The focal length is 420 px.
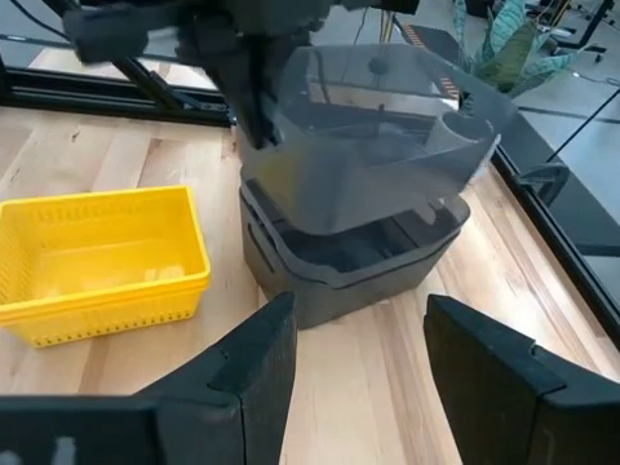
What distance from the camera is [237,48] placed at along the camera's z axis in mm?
243

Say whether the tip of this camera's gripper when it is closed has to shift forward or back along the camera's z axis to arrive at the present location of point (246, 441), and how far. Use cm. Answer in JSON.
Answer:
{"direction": "back", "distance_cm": 4.9}

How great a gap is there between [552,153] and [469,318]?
2.764 m

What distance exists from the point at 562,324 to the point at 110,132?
1.954 feet

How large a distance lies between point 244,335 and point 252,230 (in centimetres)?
30.1

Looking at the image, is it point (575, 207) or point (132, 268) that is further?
point (575, 207)

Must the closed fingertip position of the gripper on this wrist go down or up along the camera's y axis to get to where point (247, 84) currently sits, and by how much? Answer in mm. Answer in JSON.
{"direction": "up", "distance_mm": 112}

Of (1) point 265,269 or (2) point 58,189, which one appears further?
(2) point 58,189

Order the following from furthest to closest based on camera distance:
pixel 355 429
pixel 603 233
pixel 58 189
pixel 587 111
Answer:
pixel 587 111, pixel 603 233, pixel 58 189, pixel 355 429

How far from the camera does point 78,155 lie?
510 millimetres

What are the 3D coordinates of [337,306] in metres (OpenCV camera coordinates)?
(0.026, 0.068, 0.382)

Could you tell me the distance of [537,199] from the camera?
58.9cm

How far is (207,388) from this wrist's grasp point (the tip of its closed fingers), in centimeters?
5.8

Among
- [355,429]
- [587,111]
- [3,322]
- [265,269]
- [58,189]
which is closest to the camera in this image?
[3,322]

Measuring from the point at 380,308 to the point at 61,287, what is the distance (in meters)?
0.295

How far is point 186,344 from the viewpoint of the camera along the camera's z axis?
1.189 ft

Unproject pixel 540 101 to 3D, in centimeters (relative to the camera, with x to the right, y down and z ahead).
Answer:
(167.6, -95.3, 296.3)

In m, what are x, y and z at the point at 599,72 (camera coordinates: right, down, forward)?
(2.524, -1.389, 3.516)

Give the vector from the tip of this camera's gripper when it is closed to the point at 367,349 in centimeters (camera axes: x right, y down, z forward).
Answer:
(3.9, 9.0, 28.1)

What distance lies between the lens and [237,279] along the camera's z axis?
42.0 cm

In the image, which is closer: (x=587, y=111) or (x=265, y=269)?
(x=265, y=269)

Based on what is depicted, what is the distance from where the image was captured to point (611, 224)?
2014 mm

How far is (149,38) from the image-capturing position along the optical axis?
21.9 centimetres

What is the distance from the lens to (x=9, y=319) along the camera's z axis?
291mm

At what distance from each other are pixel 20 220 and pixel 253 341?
365 millimetres

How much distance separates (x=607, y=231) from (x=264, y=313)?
2362mm

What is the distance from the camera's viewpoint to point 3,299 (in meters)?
0.313
